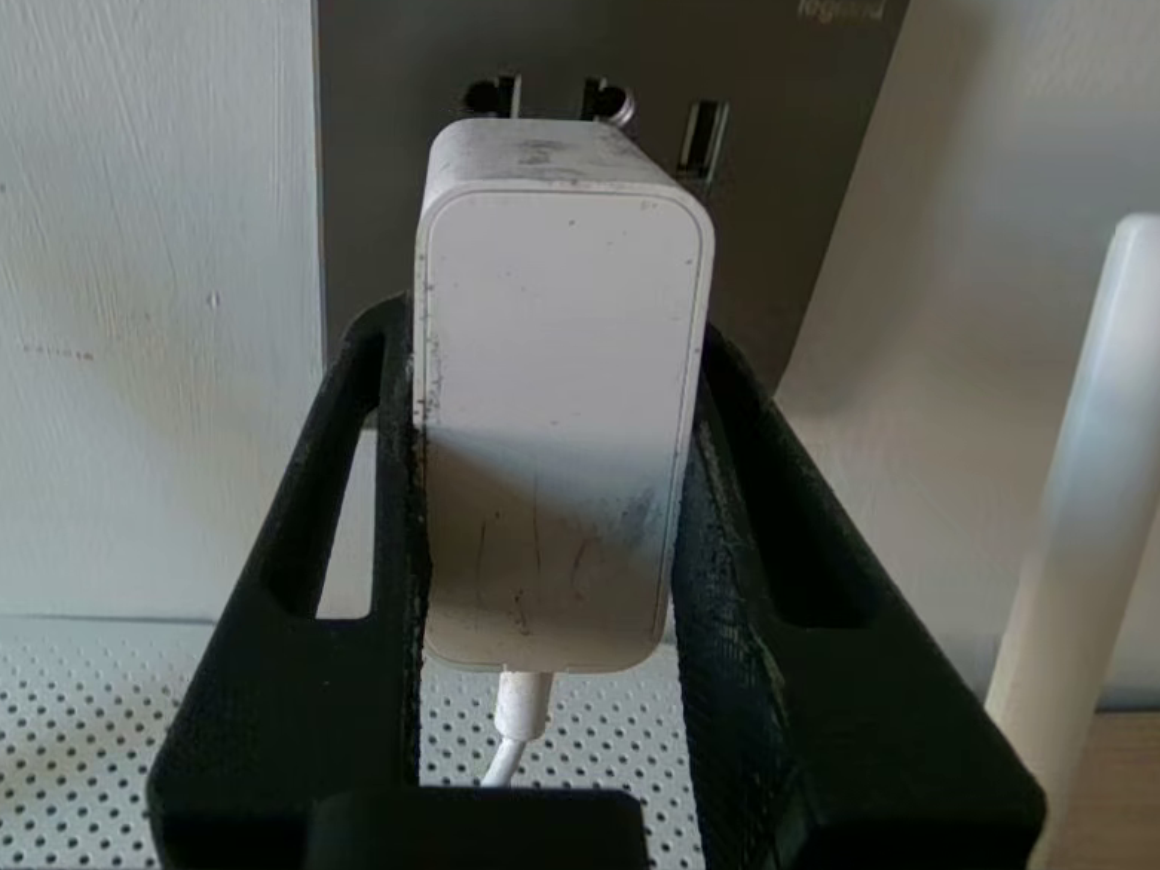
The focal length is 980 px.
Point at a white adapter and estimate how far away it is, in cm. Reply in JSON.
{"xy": [565, 239], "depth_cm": 8.9}
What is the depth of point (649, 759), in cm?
20.4
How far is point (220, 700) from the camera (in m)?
0.072
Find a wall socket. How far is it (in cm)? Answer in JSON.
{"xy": [710, 46], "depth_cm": 14.6}
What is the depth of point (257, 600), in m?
0.081
